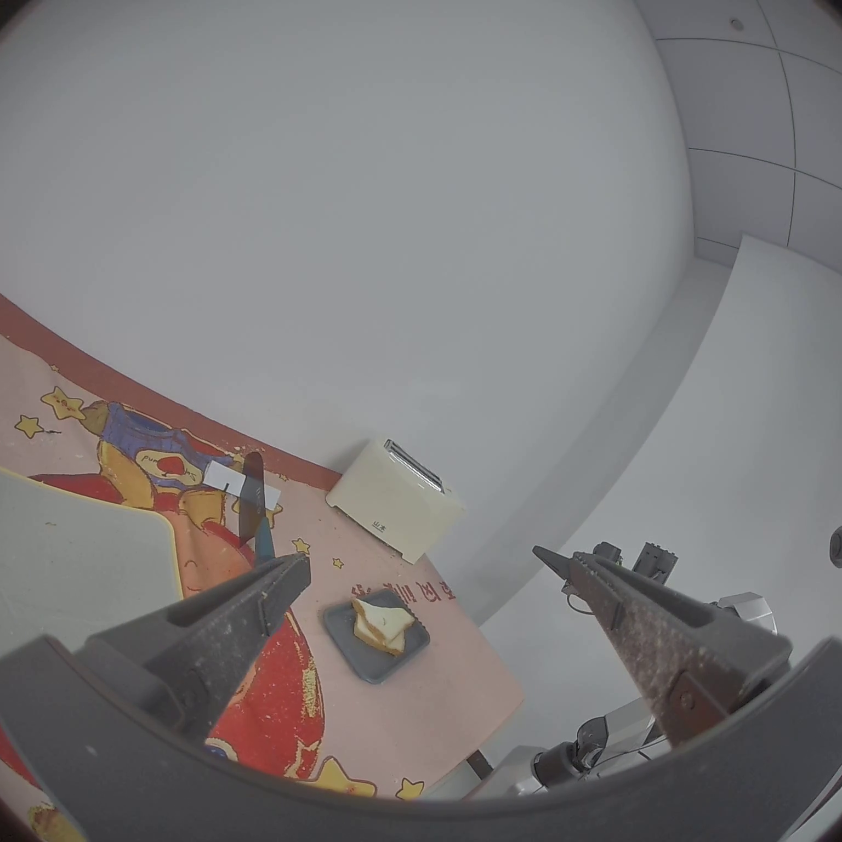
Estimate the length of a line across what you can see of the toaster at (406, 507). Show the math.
True size ≈ 23.0 cm
Edge pixels: (351, 464), (442, 536)
Size in the image = √((442 − 351)² + (536 − 464)²) = 116 px
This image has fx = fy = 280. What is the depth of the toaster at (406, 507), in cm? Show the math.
Distance = focal length × true size ÷ size in the image = 280 × 23.0 ÷ 116 = 55.5 cm
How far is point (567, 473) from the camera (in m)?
1.060
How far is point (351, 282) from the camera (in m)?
0.476
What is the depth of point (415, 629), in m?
0.386
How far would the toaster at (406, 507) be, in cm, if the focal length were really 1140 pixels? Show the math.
Distance = focal length × true size ÷ size in the image = 1140 × 23.0 ÷ 116 = 226.0 cm
